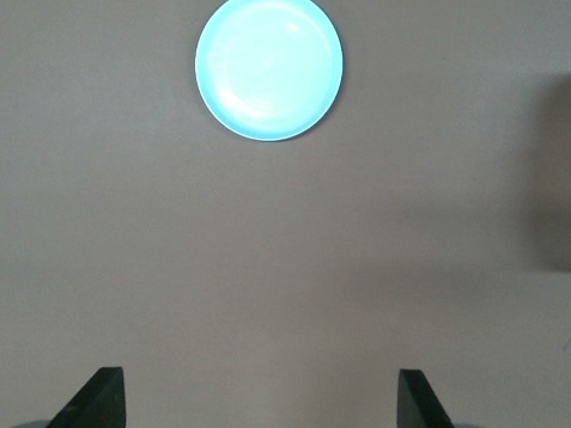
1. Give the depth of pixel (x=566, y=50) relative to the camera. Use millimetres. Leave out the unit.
573
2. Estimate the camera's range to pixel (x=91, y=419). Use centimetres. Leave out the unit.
12.6
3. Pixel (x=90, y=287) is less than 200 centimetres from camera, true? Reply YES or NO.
YES
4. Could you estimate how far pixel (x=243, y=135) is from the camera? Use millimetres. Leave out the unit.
602
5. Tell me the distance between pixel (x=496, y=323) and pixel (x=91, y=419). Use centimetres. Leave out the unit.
61.5
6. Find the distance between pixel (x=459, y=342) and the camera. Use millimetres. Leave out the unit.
636
